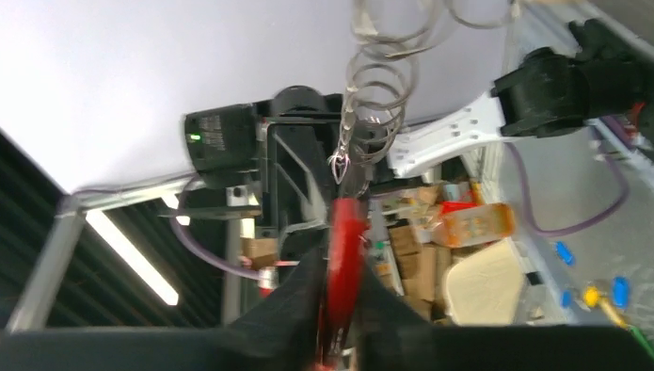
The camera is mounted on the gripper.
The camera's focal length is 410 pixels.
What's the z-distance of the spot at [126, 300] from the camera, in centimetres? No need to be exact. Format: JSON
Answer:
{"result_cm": 237}
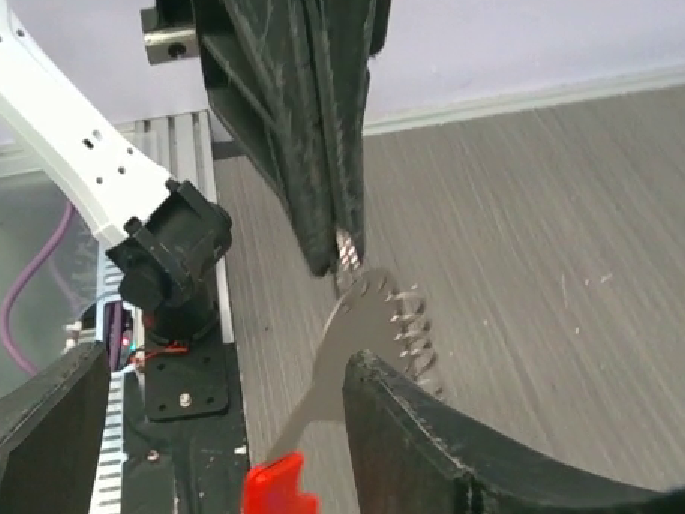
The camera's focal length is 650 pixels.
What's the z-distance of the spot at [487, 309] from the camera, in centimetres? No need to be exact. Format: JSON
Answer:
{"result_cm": 59}
